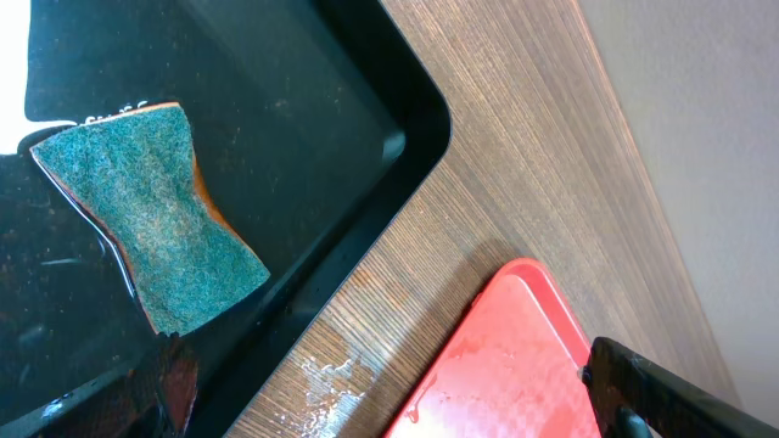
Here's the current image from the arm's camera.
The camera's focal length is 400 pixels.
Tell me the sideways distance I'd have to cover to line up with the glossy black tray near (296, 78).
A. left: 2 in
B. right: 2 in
A

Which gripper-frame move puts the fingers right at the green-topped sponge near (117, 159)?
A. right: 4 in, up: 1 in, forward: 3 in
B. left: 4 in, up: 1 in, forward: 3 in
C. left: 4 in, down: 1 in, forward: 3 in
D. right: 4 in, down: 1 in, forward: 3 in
B

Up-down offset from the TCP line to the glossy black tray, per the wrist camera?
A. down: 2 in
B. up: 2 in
B

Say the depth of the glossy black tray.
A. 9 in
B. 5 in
A

